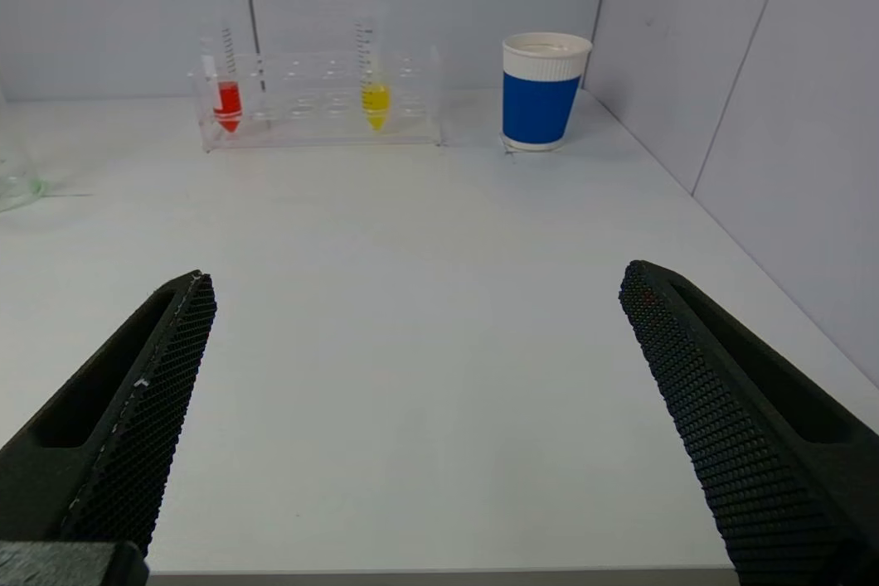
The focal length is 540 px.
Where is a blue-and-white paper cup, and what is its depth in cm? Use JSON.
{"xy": [543, 55], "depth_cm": 44.6}
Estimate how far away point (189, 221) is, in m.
0.421
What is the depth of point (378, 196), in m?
0.446
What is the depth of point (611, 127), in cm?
55.7
